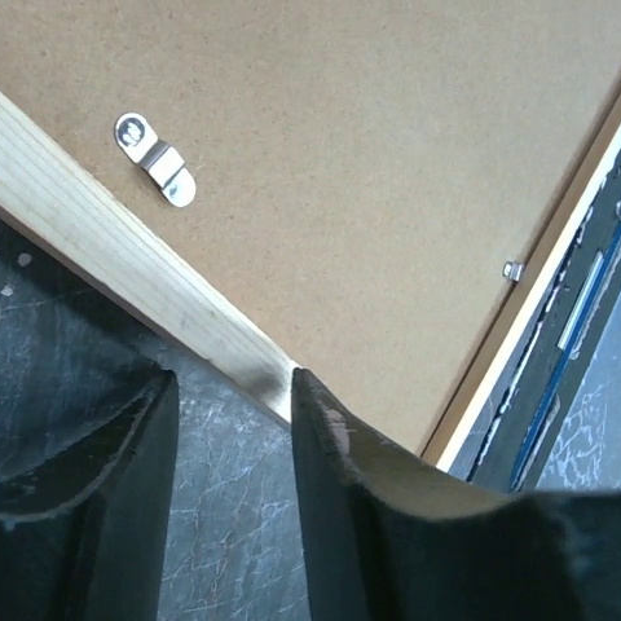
does the tool need to go right to center on the hardboard seen at (x=381, y=123)
[1] Yes [2] No
1
does the tool need to go right to center on the small metal clip seen at (x=152, y=154)
[1] Yes [2] No
2
Along the approach direction, how far is the small metal clip seen at (x=152, y=154) past the fingertips?
2.0 centimeters
